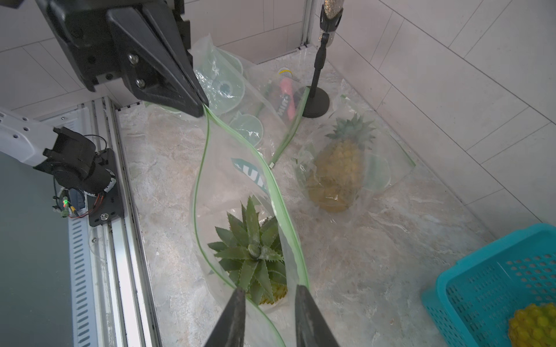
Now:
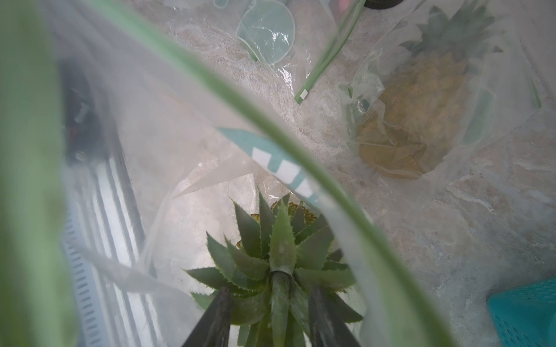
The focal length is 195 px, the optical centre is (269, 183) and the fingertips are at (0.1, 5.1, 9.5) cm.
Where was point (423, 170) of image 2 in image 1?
[345, 202]
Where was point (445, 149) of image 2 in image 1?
[354, 188]
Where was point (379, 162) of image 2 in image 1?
[320, 200]
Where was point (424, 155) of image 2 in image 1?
[341, 192]
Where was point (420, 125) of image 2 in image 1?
[335, 175]
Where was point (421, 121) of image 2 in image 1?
[336, 173]
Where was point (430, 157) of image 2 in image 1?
[345, 193]
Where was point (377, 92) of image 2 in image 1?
[310, 160]
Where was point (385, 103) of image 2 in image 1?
[316, 165]
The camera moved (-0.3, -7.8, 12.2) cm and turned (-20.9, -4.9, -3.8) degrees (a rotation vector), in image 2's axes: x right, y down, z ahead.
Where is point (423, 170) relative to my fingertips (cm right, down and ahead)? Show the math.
Same point in image 1: (345, 202)
Lens distortion: small
Corrected for the turn = (345, 202) rotated by (20.9, 4.9, 3.8) degrees = (368, 135)
Parallax in x = 368 - 423 = -55 px
Pixels from centre = 368 - 269 = 99 px
Depth = (focal length · move right - pixels from centre · move ahead) / parallax = (195 · (-0.3) - 99 · 12.2) / (-55) = (-58.5 - 1207.8) / (-55) = -1266.3 / (-55) = 23.0 cm
Right of the camera = (x - centre x) · depth / focal length = (423 - 269) · 23.0 / 195 = 18.2 cm
Down from the camera = (y - centre y) · depth / focal length = (170 - 183) · 23.0 / 195 = -1.5 cm
From the fingertips = (right, down, depth) - fingertips = (18.2, -1.5, 23.0) - (0.1, 5.1, 9.5) = (18.1, -6.6, 13.5) cm
Between the fingers? no
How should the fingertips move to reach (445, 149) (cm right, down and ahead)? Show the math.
Same point in image 1: (354, 188)
Lens distortion: small
Corrected for the turn = (354, 188) rotated by (20.9, 4.9, 3.8) degrees = (382, 120)
Parallax in x = 382 - 445 = -63 px
Pixels from centre = 382 - 269 = 113 px
Depth = (focal length · move right - pixels from centre · move ahead) / parallax = (195 · (-0.3) - 113 · 12.2) / (-63) = (-58.5 - 1378.6) / (-63) = -1437.1 / (-63) = 22.8 cm
Right of the camera ≈ 20.6 cm
Down from the camera ≈ -3.8 cm
From the fingertips = (right, down, depth) - fingertips = (20.6, -3.8, 22.8) - (0.1, 5.1, 9.5) = (20.5, -8.9, 13.3) cm
Between the fingers? no
